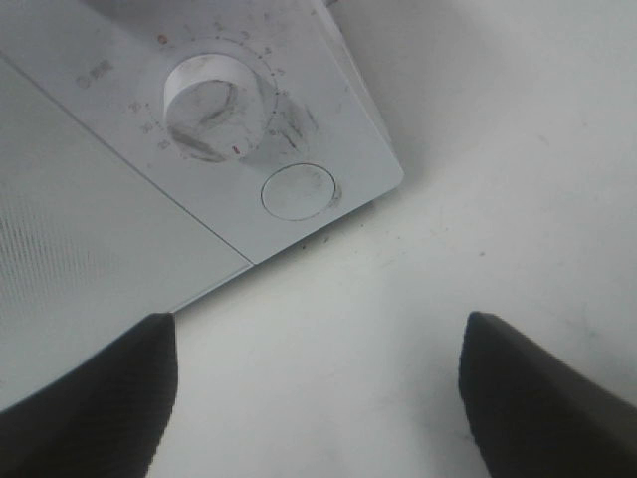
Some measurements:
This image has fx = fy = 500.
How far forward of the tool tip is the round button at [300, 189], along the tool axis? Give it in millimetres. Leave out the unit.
122
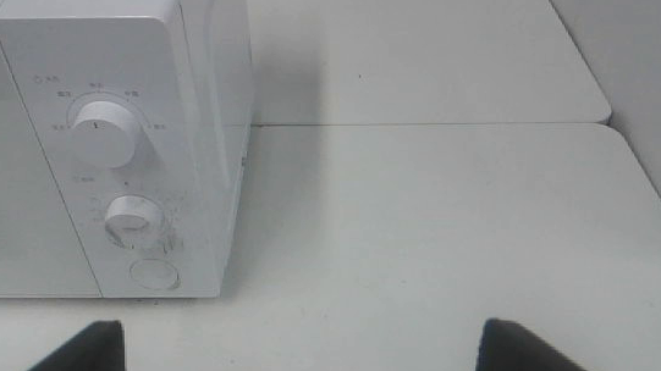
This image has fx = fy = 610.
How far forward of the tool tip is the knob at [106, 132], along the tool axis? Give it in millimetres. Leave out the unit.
235
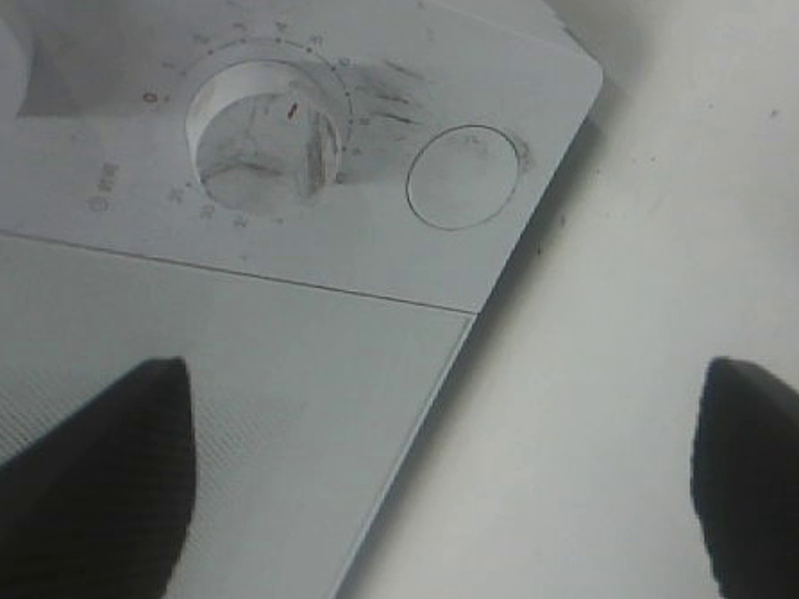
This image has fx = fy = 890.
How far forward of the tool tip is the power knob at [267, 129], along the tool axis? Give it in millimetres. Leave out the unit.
108
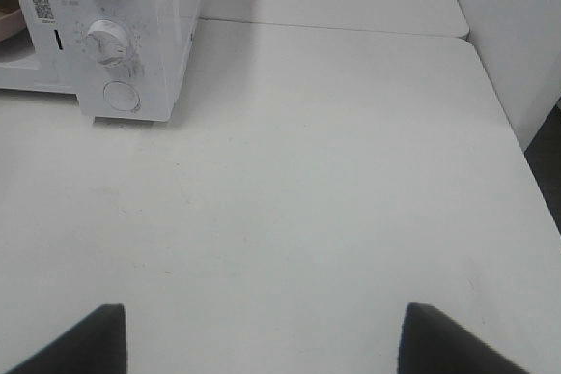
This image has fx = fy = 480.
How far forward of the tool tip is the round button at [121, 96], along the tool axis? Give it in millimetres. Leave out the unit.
403
